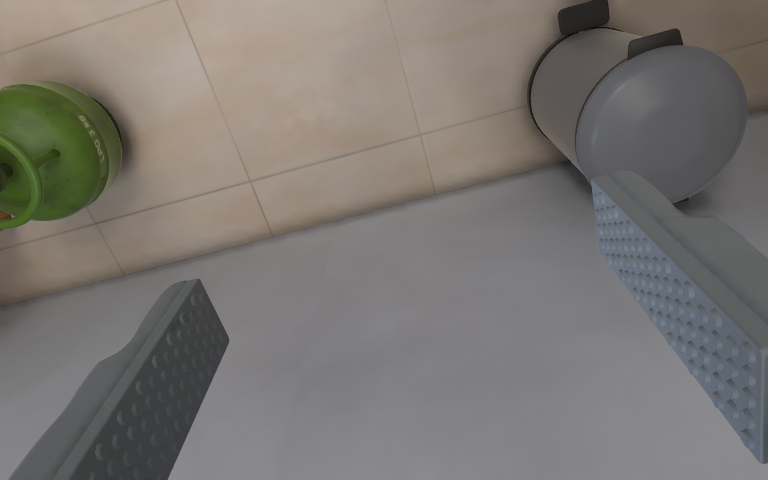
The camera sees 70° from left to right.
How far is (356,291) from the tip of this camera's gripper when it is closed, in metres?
0.815

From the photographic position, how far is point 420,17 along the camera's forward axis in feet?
3.586

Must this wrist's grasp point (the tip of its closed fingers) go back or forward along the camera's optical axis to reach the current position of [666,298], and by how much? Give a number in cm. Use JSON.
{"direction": "back", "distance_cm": 4.5}

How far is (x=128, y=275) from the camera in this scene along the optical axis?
1.349m

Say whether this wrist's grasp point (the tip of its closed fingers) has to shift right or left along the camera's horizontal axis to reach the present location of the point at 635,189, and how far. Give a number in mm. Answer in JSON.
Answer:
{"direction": "right", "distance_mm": 53}

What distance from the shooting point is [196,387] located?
0.438 feet

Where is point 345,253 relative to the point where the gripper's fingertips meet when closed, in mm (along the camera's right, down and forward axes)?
(-82, 20, 962)

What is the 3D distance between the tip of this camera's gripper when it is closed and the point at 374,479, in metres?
0.501

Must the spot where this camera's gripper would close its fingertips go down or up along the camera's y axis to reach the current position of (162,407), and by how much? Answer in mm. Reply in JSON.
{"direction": "down", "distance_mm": 29}

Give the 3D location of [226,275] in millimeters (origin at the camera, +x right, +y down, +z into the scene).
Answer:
(-340, 77, 1178)

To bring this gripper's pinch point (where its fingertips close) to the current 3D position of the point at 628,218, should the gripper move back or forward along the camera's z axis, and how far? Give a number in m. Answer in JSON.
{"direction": "back", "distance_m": 0.033}

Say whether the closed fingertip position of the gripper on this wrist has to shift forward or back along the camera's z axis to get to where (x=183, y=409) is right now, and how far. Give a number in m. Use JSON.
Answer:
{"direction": "back", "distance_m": 0.021}

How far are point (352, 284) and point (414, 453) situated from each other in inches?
16.70

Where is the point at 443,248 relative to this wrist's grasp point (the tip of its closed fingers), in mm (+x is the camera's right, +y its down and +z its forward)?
(107, 9, 861)

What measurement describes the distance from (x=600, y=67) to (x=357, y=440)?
25.74 inches

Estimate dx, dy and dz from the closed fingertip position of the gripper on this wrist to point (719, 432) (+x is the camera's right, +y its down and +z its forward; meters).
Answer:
(0.314, 0.175, 0.370)

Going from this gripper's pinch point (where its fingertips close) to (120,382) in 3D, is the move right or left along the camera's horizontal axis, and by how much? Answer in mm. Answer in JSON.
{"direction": "left", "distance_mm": 57}

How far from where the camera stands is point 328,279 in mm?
1026

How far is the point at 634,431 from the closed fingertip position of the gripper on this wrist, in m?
0.502

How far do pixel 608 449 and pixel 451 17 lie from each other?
0.862m
